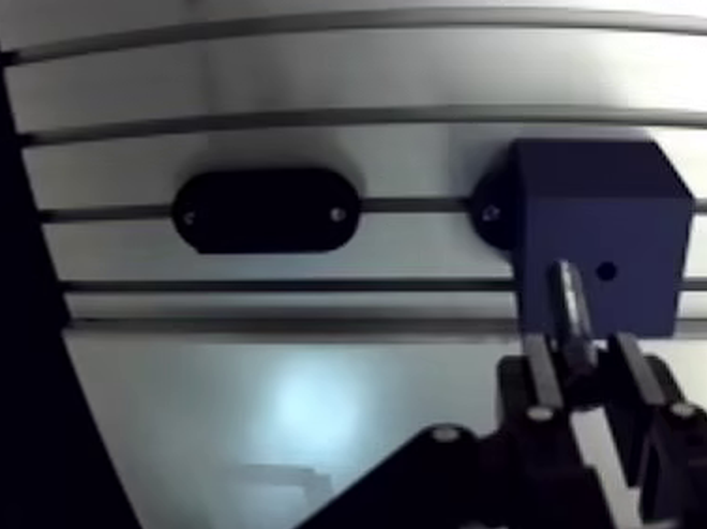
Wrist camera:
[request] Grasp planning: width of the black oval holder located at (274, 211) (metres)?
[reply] roughly 0.043 metres
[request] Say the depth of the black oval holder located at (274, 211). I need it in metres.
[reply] roughly 0.365 metres
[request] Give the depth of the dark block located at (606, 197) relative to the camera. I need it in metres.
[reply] roughly 0.300 metres
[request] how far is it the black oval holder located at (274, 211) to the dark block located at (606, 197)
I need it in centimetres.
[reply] roughly 17.1 centimetres
